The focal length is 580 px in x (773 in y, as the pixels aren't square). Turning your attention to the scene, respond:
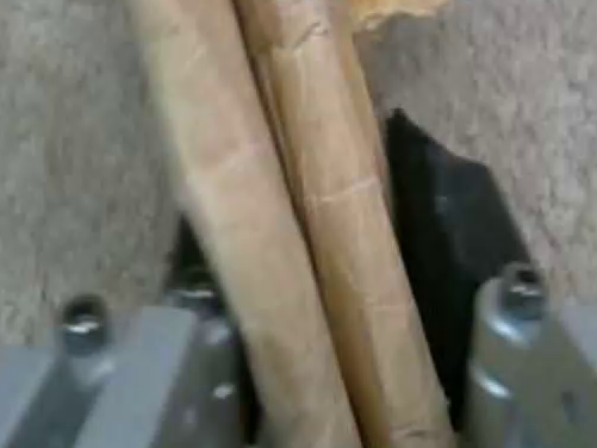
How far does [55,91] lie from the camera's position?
0.407 feet

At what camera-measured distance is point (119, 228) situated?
0.123 m

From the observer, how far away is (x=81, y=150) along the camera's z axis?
0.124m

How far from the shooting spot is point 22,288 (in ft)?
0.394
